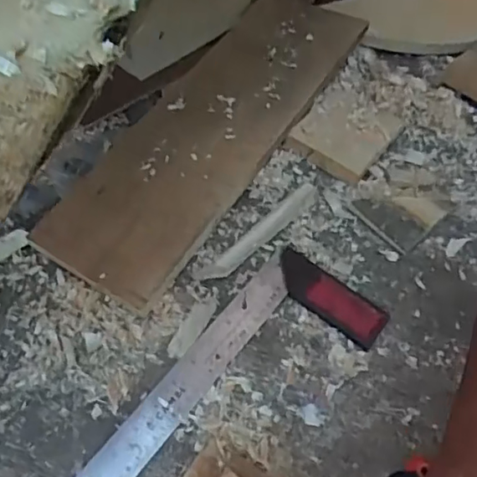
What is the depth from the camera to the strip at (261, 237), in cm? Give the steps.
Edge pixels: (204, 280), (316, 188)
Real span parallel to the image plane ~ 15.4 cm
Span in pixels = sqrt((316 - 204)**2 + (280 - 188)**2) = 145 px
Focal length ~ 550 px
Distance from the camera = focal length * real span / span in pixels = 550 * 15.4 / 145 = 58.4 cm
